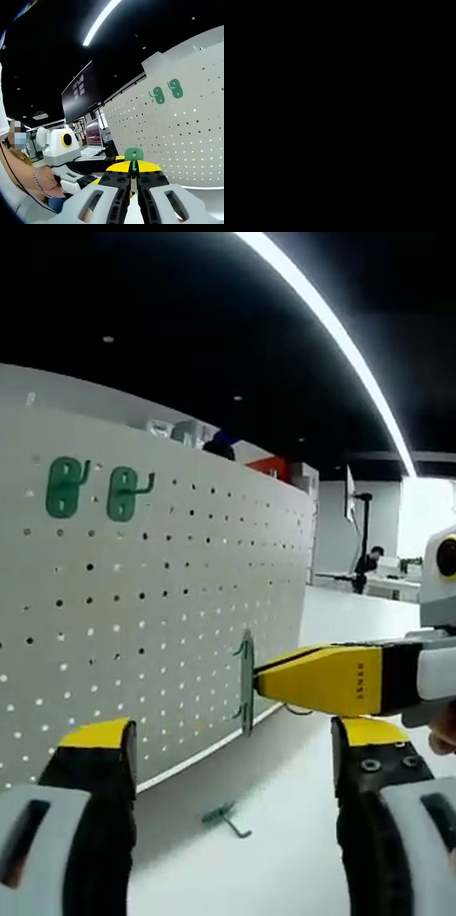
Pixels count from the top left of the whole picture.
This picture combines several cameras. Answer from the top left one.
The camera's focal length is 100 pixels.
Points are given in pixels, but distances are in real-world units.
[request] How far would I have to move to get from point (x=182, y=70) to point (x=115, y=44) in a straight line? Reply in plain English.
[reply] The vector from point (x=182, y=70) to point (x=115, y=44) has a length of 2.707 m.
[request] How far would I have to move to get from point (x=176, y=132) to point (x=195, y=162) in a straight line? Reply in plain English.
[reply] The vector from point (x=176, y=132) to point (x=195, y=162) has a length of 0.103 m.
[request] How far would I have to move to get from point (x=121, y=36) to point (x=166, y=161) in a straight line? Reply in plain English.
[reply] The vector from point (x=121, y=36) to point (x=166, y=161) has a length of 2.706 m.
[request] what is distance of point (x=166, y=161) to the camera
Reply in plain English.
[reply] The z-distance from the camera to point (x=166, y=161) is 0.239 m.
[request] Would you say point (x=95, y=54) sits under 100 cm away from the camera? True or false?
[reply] False.
